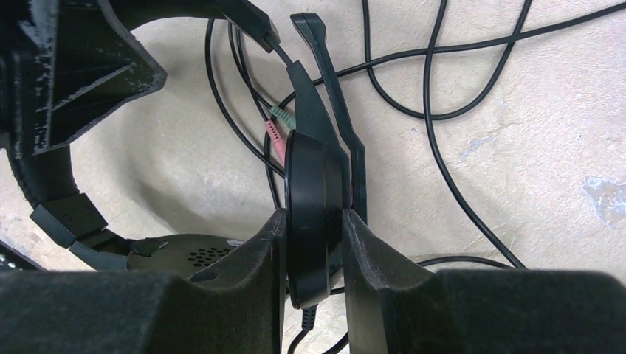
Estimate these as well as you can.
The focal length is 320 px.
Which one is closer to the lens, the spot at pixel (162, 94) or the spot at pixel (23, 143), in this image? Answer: the spot at pixel (23, 143)
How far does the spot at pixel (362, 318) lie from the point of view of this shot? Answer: roughly 73 millimetres
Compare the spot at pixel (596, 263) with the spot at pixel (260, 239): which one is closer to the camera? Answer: the spot at pixel (260, 239)
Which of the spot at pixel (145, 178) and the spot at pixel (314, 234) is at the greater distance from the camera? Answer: the spot at pixel (145, 178)
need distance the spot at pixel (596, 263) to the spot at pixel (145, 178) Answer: roughly 294 millimetres
